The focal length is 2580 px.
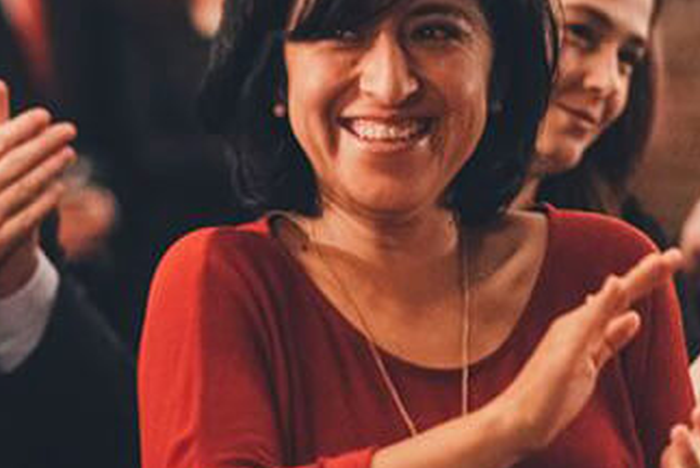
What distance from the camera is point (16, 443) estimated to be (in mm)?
3138

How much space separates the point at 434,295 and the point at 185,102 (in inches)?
121

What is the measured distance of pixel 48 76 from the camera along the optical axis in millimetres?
6143

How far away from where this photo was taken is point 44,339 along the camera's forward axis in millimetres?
3055

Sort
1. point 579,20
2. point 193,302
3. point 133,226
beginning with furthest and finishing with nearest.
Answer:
point 133,226 > point 579,20 > point 193,302

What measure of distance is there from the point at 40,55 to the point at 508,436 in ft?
13.9

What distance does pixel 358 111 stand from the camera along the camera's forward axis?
7.51ft

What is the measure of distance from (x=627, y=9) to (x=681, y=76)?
6221 millimetres

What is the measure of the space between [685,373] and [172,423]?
0.50 m

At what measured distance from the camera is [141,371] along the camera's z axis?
2298 millimetres

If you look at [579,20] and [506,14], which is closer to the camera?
[506,14]

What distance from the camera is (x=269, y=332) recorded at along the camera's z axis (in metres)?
2.28

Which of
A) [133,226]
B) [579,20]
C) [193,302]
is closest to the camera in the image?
[193,302]

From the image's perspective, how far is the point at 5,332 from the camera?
3.05 metres

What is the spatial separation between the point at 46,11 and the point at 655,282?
4202 mm

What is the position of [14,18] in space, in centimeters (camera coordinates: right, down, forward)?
(-79, -51, 615)

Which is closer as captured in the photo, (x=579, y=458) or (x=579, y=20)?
(x=579, y=458)

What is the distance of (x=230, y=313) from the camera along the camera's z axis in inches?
89.1

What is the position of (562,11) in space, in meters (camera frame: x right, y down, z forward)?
(0.23, -0.24, 2.79)

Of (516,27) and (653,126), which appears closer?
(516,27)

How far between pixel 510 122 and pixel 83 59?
3.74 m

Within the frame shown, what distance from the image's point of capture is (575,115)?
117 inches

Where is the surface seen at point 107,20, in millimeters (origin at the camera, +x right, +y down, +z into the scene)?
(-553, -487, 5912)
